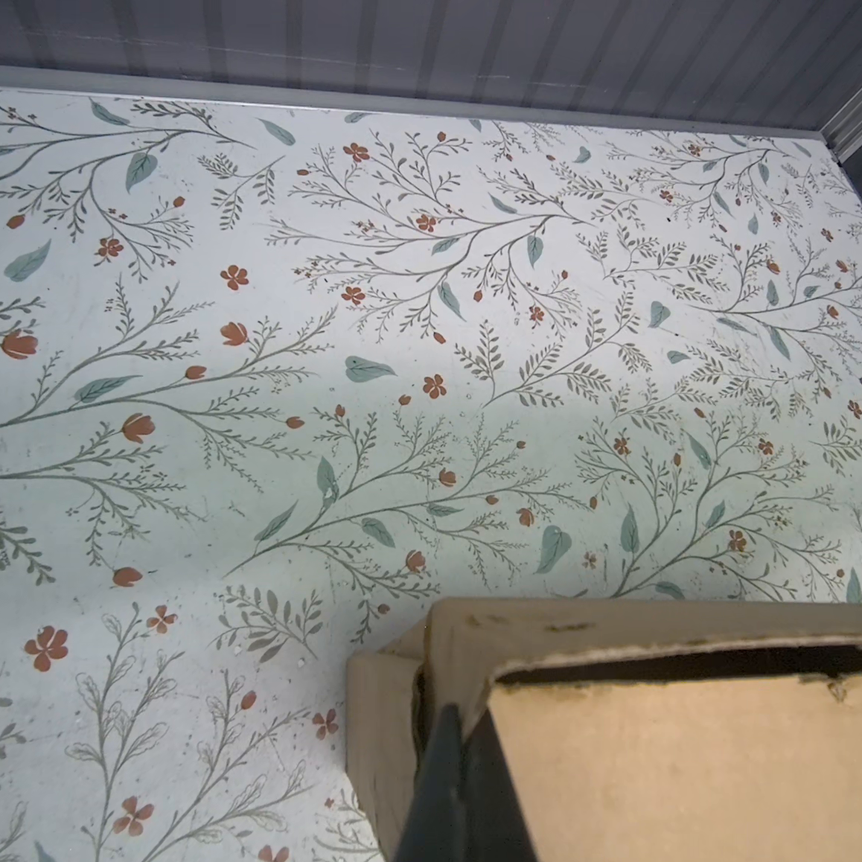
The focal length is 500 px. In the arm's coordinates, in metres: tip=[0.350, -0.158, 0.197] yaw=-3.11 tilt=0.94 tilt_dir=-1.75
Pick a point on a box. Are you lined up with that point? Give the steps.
Box: at (790, 758)
Where the gripper would land if lowered vertically: (356, 717)
Offset right in the picture ≈ 0.098 m
Offset up in the picture ≈ -0.007 m
Picture right, in the arm's axes = (cos(yaw), sin(yaw)) = (cos(-3.11), sin(-3.11)) = (-1.000, -0.032)
Picture up, in the arm's axes = (-sin(yaw), cos(yaw)) = (0.032, -1.000)
Move = offset right × picture right + offset up × picture up = 0.098 × (-1.000, -0.032) + (-0.007) × (0.032, -1.000) = (-0.098, 0.004) m
Goal = tip + move = (0.350, -0.158) + (-0.098, 0.004) = (0.252, -0.154) m
Distance to move = √((-0.098)² + 0.004²) = 0.098 m
Lined up (within 0.02 m)? 0.098 ≥ 0.02, so no
